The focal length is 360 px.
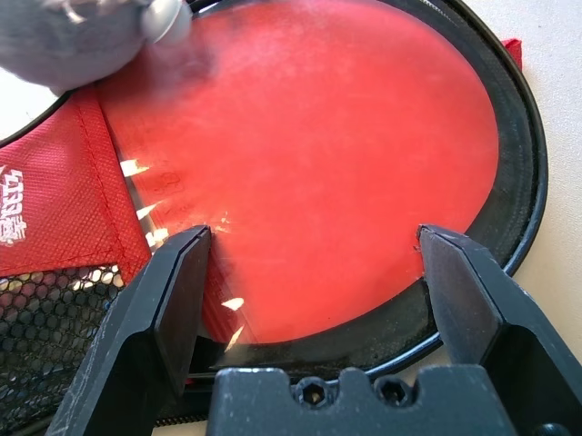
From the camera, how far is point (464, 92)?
5.83 inches

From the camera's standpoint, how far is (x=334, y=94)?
14.8 cm

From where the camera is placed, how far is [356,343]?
0.364ft

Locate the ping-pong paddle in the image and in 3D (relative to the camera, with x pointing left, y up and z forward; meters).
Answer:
(319,164), at (-0.013, 0.020, 0.135)

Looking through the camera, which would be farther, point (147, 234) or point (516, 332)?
point (147, 234)

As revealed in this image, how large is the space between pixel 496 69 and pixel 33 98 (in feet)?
0.67

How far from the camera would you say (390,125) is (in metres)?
0.14

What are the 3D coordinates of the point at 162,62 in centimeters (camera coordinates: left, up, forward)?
(5.3, 6.7, 15.4)

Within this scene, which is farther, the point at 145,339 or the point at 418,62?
the point at 418,62

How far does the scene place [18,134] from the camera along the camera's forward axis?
136 mm

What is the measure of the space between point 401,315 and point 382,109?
0.08m

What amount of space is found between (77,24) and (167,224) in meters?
0.07

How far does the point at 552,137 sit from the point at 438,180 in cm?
6.2

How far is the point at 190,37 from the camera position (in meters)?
0.16

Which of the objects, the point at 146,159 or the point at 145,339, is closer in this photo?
the point at 145,339

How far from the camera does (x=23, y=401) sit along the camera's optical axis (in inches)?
4.01

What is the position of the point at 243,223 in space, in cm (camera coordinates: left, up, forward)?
(1.5, -0.2, 12.6)

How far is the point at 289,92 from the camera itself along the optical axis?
14.8 centimetres
